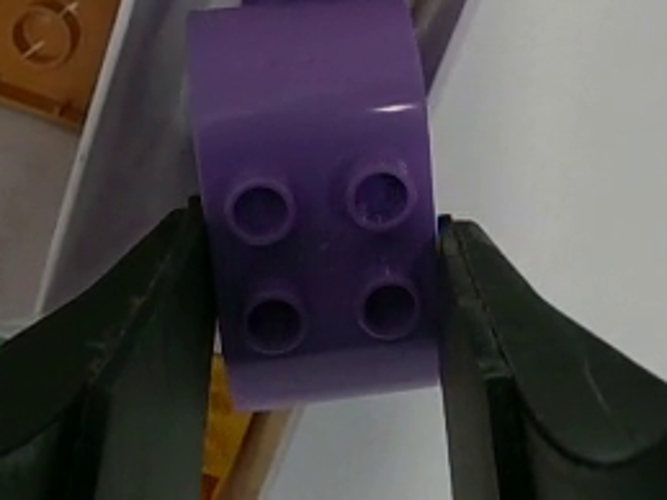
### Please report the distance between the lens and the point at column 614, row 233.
I'd estimate 241 mm.

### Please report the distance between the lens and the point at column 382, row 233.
I'd estimate 138 mm.

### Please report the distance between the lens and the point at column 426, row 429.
I'd estimate 267 mm.

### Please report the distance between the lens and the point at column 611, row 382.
I'd estimate 84 mm.

